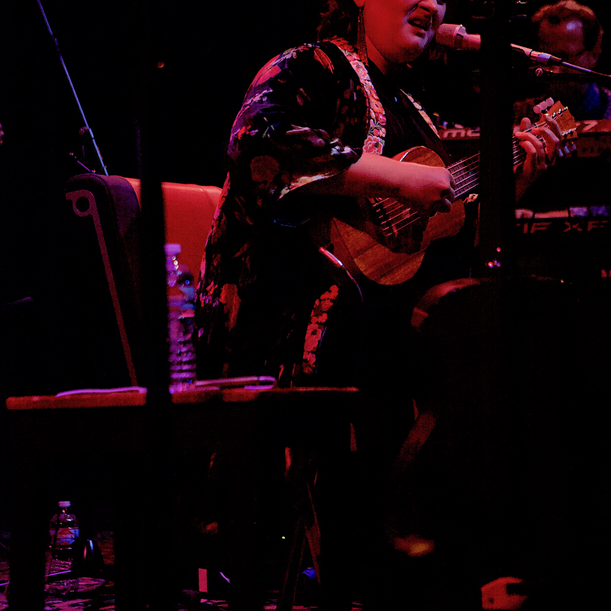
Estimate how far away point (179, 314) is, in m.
6.18
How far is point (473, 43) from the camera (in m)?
6.45
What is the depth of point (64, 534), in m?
7.23
